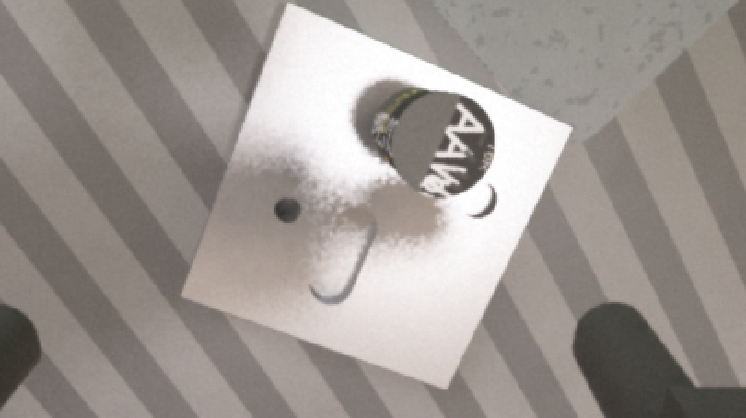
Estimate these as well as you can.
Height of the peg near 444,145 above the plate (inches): 1.6 inches
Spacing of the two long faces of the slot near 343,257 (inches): 0.5 inches
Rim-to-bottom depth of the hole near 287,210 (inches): 0.5 inches
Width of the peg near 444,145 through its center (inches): 0.9 inches
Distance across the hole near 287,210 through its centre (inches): 0.3 inches
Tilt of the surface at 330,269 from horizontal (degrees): 0°
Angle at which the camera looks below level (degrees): 77°
